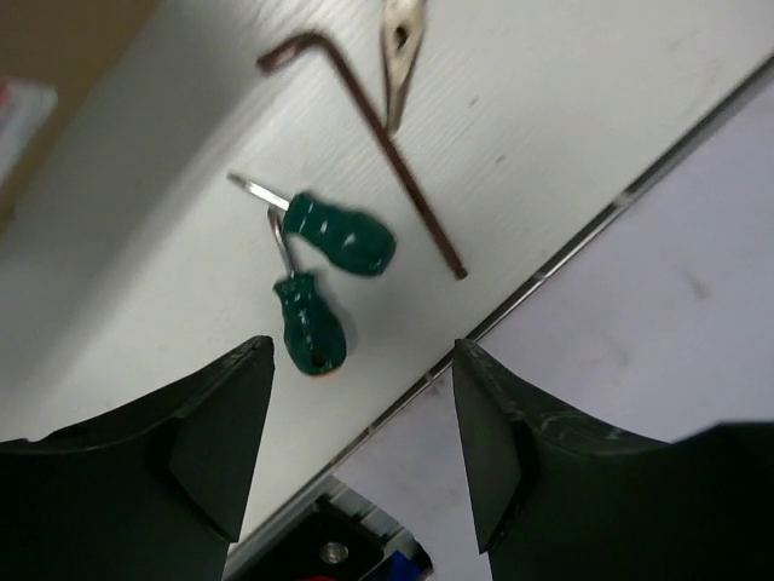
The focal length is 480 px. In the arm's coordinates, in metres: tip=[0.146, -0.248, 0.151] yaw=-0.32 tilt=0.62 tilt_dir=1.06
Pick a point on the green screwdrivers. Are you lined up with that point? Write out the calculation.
Green screwdrivers: at (345, 237)
Spot straight below the gripper: (342, 270)
Gap right in the picture ≈ 0.001 m
Gap up in the picture ≈ 0.018 m
Picture right, in the arm's axes = (cos(yaw), sin(yaw)) = (cos(-0.32), sin(-0.32)) = (0.949, -0.315)
Picture up, in the arm's axes = (-sin(yaw), cos(yaw)) = (0.315, 0.949)
Move = gap right × picture right + gap up × picture up = 0.001 × (0.949, -0.315) + 0.018 × (0.315, 0.949) = (0.007, 0.017) m
New position = tip + move = (0.146, -0.248) + (0.007, 0.017) = (0.153, -0.231) m
Distance to move = √(0.007² + 0.017²) = 0.018 m
Lined up (within 0.02 m)? 0.018 < 0.02, so yes
